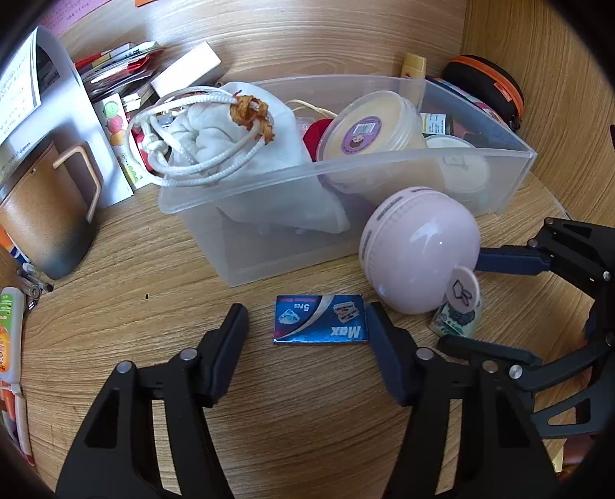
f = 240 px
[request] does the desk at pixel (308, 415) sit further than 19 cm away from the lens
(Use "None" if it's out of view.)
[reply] No
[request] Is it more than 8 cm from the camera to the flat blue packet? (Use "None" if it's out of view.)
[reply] Yes
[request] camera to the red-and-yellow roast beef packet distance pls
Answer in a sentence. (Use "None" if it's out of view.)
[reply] None
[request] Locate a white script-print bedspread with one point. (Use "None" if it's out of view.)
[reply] None
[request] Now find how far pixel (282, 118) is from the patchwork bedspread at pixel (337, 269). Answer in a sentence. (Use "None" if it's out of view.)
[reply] None
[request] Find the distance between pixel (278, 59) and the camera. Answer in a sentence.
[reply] It's about 23.8 cm away.
